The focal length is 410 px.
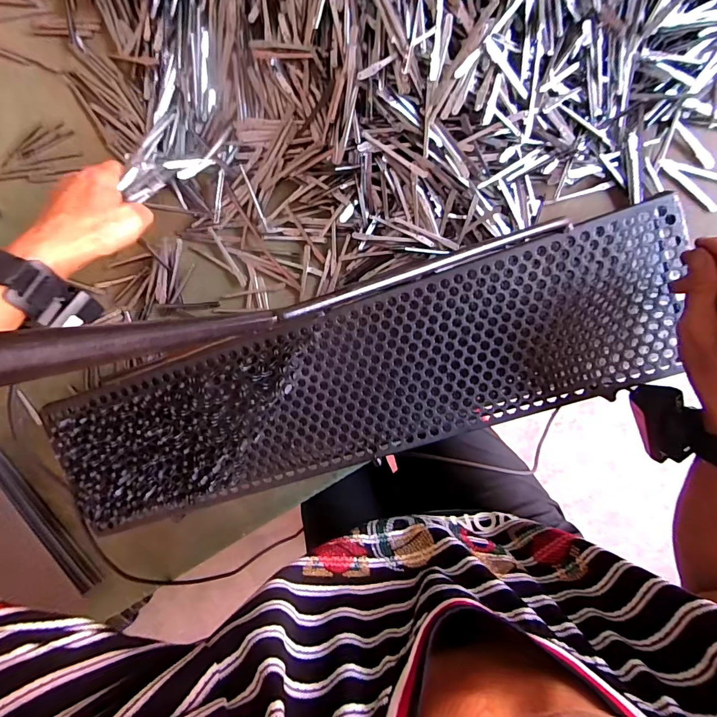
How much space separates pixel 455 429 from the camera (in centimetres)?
37.0

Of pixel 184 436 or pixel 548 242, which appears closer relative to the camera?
pixel 548 242

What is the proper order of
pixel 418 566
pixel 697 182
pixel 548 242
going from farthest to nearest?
pixel 697 182 > pixel 548 242 > pixel 418 566

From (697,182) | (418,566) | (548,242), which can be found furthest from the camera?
(697,182)

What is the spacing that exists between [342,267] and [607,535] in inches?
42.88

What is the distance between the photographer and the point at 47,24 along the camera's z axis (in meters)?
0.402

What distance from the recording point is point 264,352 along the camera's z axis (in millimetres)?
375

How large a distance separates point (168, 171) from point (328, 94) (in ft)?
0.519

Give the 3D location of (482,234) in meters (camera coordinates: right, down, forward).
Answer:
(0.120, -0.120, 0.395)

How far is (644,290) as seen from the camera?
0.337m

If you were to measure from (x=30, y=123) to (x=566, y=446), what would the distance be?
1164mm

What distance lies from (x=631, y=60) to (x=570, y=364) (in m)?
0.254

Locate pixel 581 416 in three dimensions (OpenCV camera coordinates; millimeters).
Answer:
(551, 144, 1013)

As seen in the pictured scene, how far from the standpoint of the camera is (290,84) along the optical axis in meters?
0.362

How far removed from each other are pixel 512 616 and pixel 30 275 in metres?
0.372

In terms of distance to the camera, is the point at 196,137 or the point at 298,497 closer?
the point at 196,137

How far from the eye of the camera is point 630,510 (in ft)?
3.381

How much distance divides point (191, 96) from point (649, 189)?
17.16 inches

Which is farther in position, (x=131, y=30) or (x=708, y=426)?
(x=131, y=30)

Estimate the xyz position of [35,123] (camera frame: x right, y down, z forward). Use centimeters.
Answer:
(-33.3, -24.2, 42.3)

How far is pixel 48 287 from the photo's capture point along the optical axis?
0.965ft

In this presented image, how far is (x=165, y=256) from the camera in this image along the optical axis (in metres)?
0.429

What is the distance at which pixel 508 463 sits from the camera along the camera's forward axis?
1.658 ft
